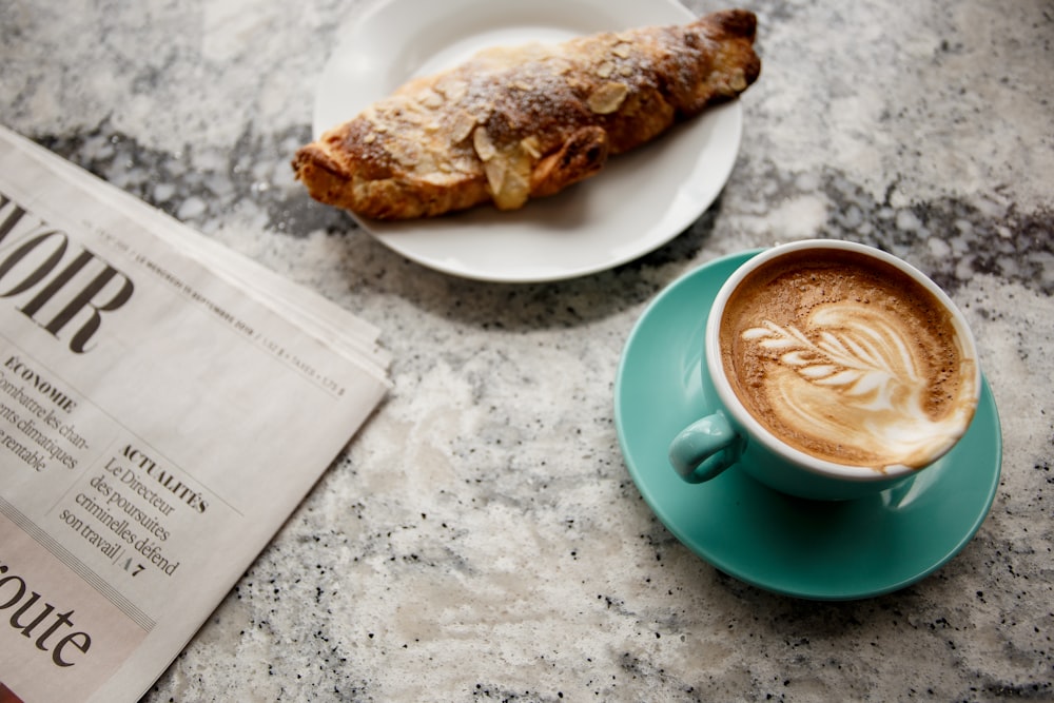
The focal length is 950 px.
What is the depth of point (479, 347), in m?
0.41
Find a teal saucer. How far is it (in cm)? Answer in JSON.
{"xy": [776, 518], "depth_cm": 34.1}
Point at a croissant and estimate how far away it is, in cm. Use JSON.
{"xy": [526, 117], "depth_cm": 40.8}
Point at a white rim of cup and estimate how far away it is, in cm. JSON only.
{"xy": [759, 427], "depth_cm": 30.4}
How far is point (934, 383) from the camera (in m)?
0.32
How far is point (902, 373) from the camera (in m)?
0.32
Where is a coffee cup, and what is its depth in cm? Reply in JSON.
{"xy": [830, 374], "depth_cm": 31.7}
